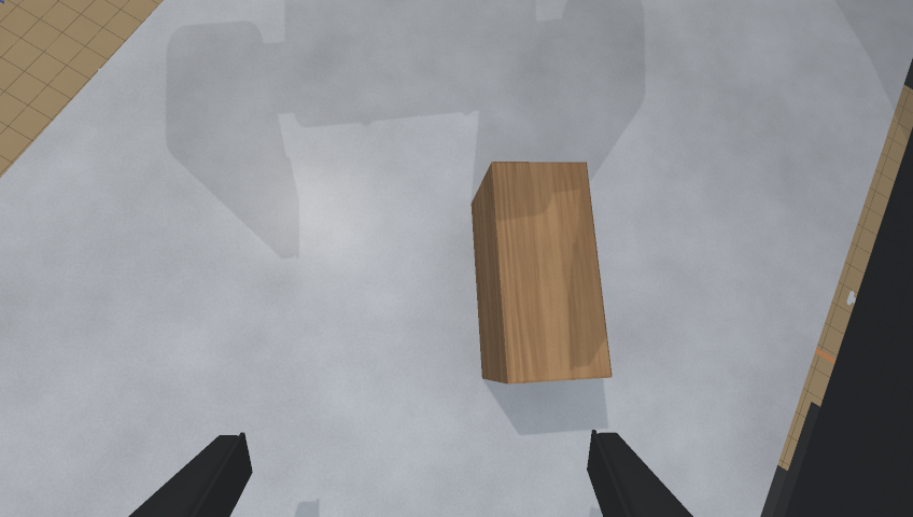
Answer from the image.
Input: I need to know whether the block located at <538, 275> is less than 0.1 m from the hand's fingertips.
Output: yep
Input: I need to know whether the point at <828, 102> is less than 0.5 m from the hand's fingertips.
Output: yep
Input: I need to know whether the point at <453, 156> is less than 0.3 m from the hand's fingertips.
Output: yep
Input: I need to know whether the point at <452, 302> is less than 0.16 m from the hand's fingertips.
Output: yep
